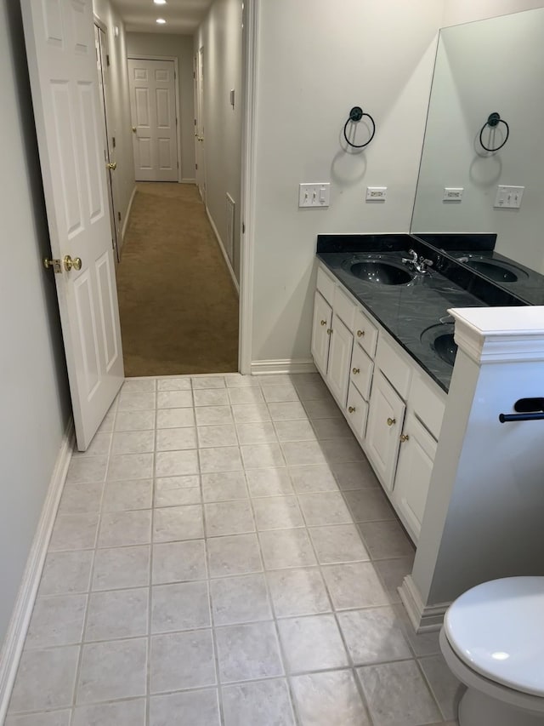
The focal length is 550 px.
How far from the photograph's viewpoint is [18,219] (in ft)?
6.32

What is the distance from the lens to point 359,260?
305 centimetres

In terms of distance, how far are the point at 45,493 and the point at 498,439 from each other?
1.67 m

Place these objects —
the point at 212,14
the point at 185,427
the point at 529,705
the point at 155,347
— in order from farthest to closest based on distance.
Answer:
the point at 212,14, the point at 155,347, the point at 185,427, the point at 529,705

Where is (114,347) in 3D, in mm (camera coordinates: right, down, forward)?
(-873, -85, 3021)

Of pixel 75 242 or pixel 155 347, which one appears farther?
pixel 155 347

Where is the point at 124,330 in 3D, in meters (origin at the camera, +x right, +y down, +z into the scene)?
(-1.09, -0.24, 4.04)

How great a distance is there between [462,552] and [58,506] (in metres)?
1.57

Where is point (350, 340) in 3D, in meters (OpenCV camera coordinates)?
(0.38, -0.11, 2.64)

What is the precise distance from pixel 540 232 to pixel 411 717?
66.9 inches

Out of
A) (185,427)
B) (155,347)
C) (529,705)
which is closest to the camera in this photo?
(529,705)

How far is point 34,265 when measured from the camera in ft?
6.97

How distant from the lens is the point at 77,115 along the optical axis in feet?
7.70

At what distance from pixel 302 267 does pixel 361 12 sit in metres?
1.29

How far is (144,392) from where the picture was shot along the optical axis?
315 centimetres

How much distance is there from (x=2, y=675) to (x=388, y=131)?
2.88 meters

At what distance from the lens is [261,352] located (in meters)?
3.37

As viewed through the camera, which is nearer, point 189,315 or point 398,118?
point 398,118

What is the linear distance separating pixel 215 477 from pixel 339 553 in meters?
0.67

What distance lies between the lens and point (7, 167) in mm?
1817

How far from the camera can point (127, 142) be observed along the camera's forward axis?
7.88 m

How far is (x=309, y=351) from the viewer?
3.41 meters

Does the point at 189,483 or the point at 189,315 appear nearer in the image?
the point at 189,483
